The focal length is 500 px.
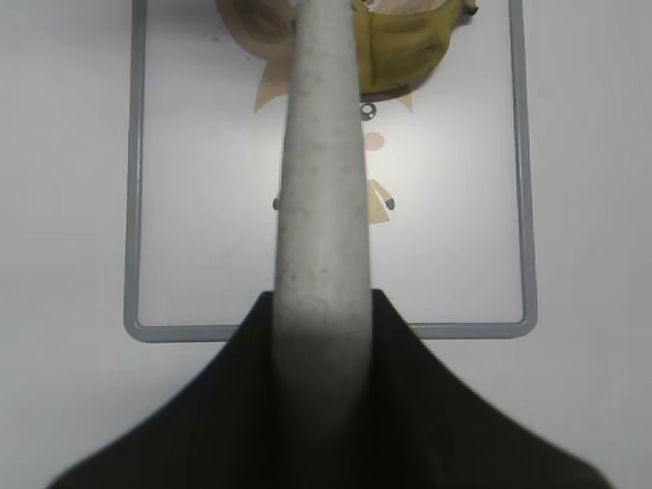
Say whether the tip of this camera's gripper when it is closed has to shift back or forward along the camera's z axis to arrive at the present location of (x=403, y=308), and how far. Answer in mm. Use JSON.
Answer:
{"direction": "forward", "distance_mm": 160}

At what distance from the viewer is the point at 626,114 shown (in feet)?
0.958

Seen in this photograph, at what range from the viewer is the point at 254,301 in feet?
0.922

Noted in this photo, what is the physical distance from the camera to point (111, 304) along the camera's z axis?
28.5cm

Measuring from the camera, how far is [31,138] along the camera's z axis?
29.2 cm

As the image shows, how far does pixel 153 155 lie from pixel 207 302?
9.0 cm

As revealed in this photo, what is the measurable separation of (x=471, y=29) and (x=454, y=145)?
6.9 centimetres

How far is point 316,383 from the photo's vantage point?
8.4cm

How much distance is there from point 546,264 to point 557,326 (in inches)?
1.39

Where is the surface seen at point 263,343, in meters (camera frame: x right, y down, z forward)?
(-0.012, 0.022, 0.092)

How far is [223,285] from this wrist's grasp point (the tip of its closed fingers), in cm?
17.1

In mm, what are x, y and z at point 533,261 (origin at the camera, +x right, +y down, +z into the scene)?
(116, 20, 284)

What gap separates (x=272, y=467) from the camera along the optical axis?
89 mm

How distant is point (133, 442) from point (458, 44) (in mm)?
284

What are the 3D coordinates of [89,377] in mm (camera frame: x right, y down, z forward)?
(-133, 85, 282)

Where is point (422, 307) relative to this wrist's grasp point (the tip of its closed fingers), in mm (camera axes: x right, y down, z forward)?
(54, 20, 160)

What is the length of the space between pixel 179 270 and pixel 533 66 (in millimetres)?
235

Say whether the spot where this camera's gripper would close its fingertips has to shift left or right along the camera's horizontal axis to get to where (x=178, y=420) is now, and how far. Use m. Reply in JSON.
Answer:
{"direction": "left", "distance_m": 0.019}

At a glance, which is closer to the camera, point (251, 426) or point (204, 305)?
point (251, 426)

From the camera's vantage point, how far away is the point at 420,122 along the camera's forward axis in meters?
0.290

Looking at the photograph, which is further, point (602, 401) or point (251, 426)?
point (602, 401)

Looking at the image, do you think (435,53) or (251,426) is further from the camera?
(435,53)

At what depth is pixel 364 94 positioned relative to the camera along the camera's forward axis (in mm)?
291

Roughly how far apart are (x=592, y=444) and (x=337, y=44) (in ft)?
0.911

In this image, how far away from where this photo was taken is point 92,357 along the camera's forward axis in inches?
11.12
